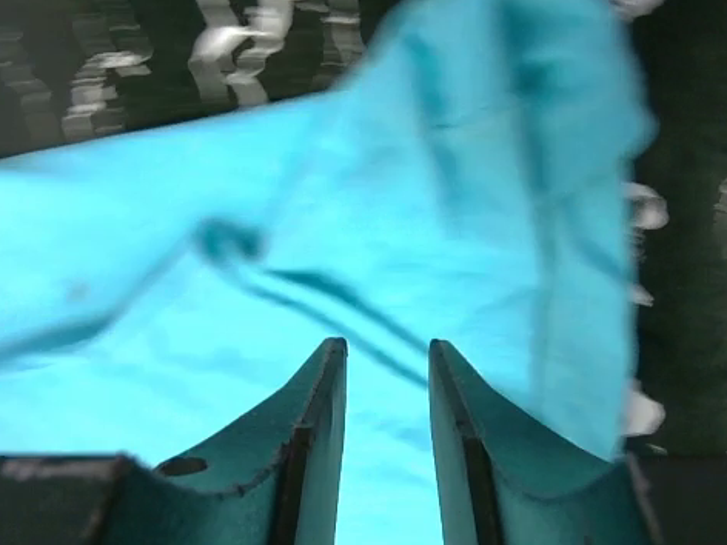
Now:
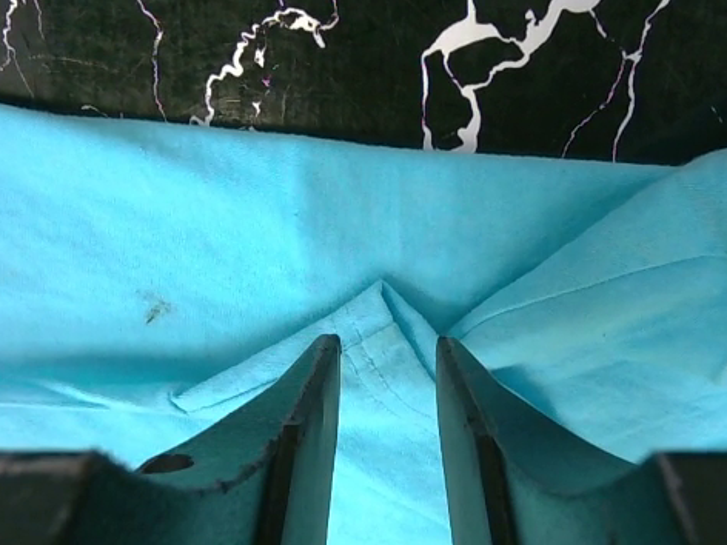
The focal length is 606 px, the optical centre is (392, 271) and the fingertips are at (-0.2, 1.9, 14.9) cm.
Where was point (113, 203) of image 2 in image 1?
[22, 220]
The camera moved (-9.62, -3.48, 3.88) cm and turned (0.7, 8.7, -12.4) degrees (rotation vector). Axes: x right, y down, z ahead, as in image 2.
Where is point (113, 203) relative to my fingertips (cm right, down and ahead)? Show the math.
Same point in image 1: (22, 220)
Lens distortion: small
With the camera's turn undone = (22, 220) rotated by (-0.7, -8.7, 12.4) degrees = (-95, 124)
Parallax in x = -95 − 113 = -208 px
Pixels from centre = -95 − 392 = -487 px
Depth = (focal length × move right − pixels from centre × move ahead) / parallax = (606 × (-9.62) − (-487) × 3.88) / (-208) = (-5829.72 − (-1889.56)) / (-208) = -3940.16 / (-208) = 18.9 cm
Right of the camera = (x − centre x) × depth / focal length = (113 − 392) × 18.9 / 606 = -8.7 cm
Down from the camera = (y − centre y) × depth / focal length = (203 − 271) × 18.9 / 606 = -2.1 cm
Offset = (right, down, depth) − fingertips = (-8.7, -2.1, 18.9) − (-0.2, 1.9, 14.9) = (-8.5, -4.0, 4.0) cm
Between the fingers? no
